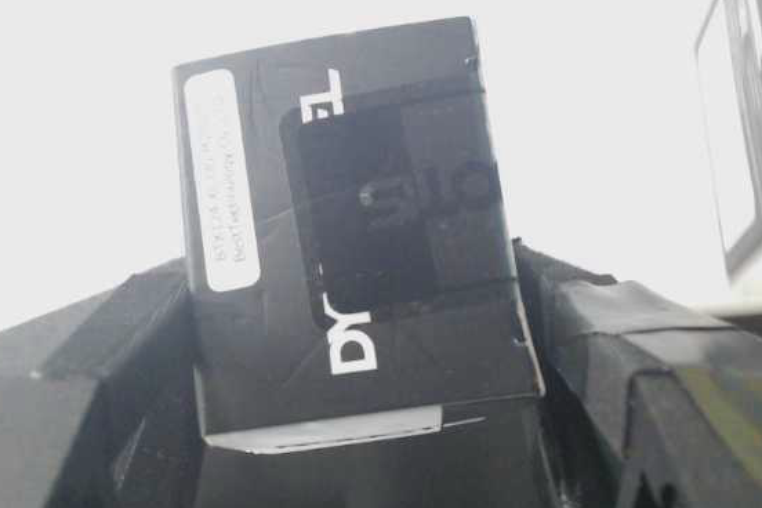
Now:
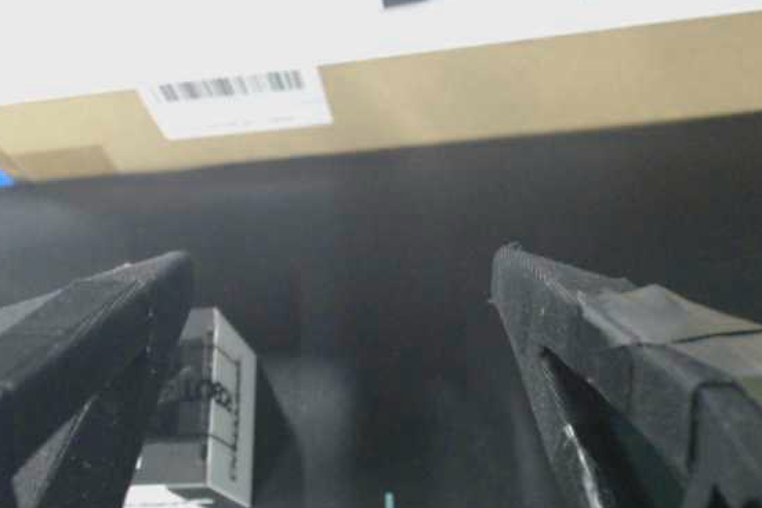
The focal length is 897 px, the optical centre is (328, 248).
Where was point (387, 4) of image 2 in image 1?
hidden
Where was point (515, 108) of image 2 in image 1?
hidden
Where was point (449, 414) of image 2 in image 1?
out of view
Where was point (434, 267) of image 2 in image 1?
[502, 497]
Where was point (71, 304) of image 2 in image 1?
on the gripper
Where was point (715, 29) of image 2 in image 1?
out of view
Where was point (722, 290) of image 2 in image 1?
out of view
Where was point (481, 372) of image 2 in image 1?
out of view
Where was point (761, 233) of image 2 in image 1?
out of view
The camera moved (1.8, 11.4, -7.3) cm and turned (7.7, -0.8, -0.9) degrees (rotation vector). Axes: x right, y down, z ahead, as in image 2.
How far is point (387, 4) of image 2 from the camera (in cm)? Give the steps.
Match in image 1: hidden, so can't triangulate
Depth by eye ≈ 26.7 cm
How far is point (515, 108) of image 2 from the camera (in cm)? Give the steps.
Match in image 1: hidden, so can't triangulate
Depth by eye ≈ 35.5 cm
